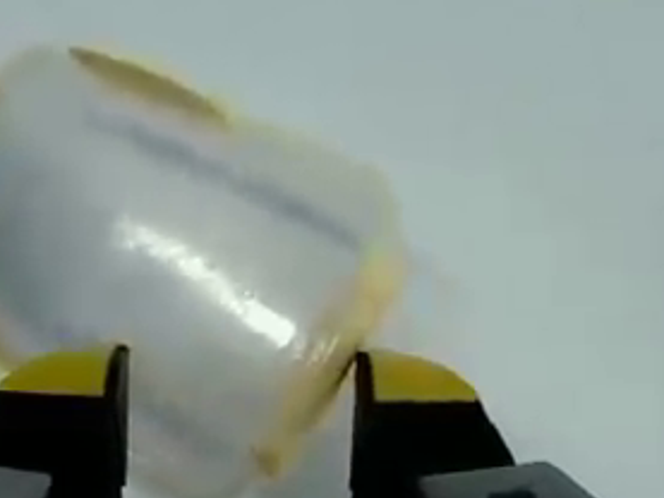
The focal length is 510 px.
6.8 in: is the spot at <118, 353> farther than that from the camera? Write 1 for yes and 0 for no.
0
Checking: how far is the spot at <171, 235> from my camera right now?
approx. 8.4 in
Camera distance of the spot at <554, 231>?
approx. 7.7 in
What is the depth value of the spot at <236, 168>?
approx. 8.8 in
What distance is there between the spot at <554, 231> and the spot at <562, 171>?
approx. 1.0 in
